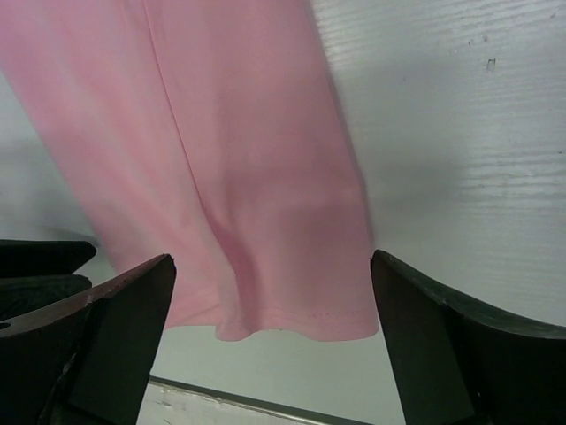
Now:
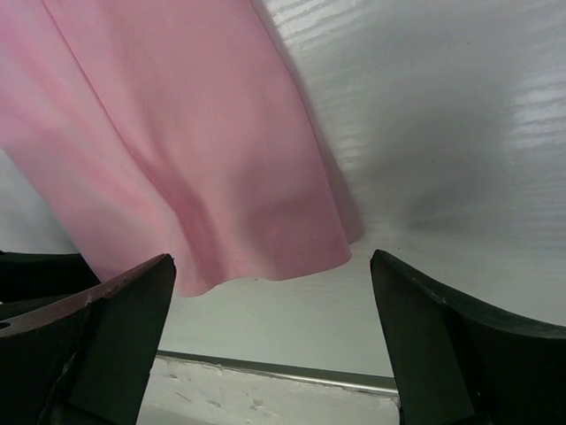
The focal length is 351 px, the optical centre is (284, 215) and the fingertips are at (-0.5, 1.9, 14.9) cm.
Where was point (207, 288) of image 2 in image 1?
[245, 335]
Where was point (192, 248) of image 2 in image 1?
[241, 300]
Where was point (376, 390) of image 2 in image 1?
out of view
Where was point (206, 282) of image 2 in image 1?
[246, 330]
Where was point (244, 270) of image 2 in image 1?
[277, 322]
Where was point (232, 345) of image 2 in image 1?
[238, 382]
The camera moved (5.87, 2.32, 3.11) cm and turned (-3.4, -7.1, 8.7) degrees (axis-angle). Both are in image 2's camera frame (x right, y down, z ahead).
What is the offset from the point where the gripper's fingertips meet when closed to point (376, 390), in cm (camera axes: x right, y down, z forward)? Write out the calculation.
Match in image 1: out of view, so can't triangulate
Estimated depth ≈ 22.5 cm
Right of the camera = (x - centre x) × depth / focal length = (376 - 284) × 22.5 / 351 = 5.9 cm
Down from the camera = (y - centre y) × depth / focal length = (390 - 215) × 22.5 / 351 = 11.2 cm
Offset = (right, down, depth) - fingertips = (5.9, 11.2, 22.5) - (-0.5, 1.9, 14.9) = (6.4, 9.3, 7.6) cm
If I closed now, would that point be between the fingertips? no
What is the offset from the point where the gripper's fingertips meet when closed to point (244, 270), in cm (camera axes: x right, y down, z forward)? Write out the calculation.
Match in image 1: (277, 322)
Lens distortion: small
With the camera's turn undone = (277, 322) rotated by (3.4, 7.1, -8.7) degrees = (335, 297)
Parallax in x = 335 - 244 = 91 px
Pixels from centre = 335 - 284 = 51 px
Depth = (focal length × move right - pixels from centre × move ahead) / parallax = (351 × 5.87 - 51 × 3.11) / 91 = (2060.37 - 158.61) / 91 = 1901.76 / 91 = 20.9 cm
Right of the camera = (x - centre x) × depth / focal length = (244 - 284) × 20.9 / 351 = -2.4 cm
Down from the camera = (y - centre y) × depth / focal length = (270 - 215) × 20.9 / 351 = 3.3 cm
Offset = (right, down, depth) - fingertips = (-2.4, 3.3, 20.9) - (-0.5, 1.9, 14.9) = (-1.9, 1.4, 6.0) cm
If I closed now, would that point be between the fingertips? no
